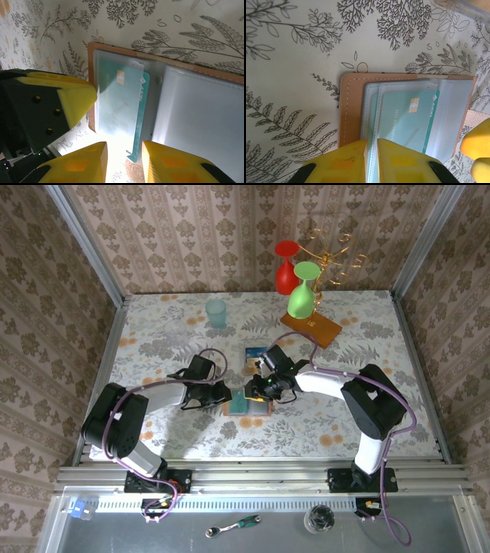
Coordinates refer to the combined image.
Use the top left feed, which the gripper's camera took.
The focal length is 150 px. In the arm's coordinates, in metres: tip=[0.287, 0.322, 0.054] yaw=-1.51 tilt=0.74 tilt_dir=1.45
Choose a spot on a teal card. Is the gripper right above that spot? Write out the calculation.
Teal card: at (122, 99)
Spot straight below the gripper: (154, 125)
Gap right in the picture ≈ -0.030 m
Gap up in the picture ≈ 0.017 m
Picture right, in the arm's axes = (cos(yaw), sin(yaw)) = (cos(-1.51), sin(-1.51)) = (0.061, -0.998)
Picture up, in the arm's axes = (-sin(yaw), cos(yaw)) = (0.998, 0.061)
Move = gap right × picture right + gap up × picture up = -0.030 × (0.061, -0.998) + 0.017 × (0.998, 0.061) = (0.015, 0.031) m
New position = tip + move = (0.287, 0.322) + (0.015, 0.031) = (0.302, 0.353) m
Distance to move = √(0.015² + 0.031²) = 0.034 m
Lined up (within 0.02 m)? 0.034 ≥ 0.02, so no
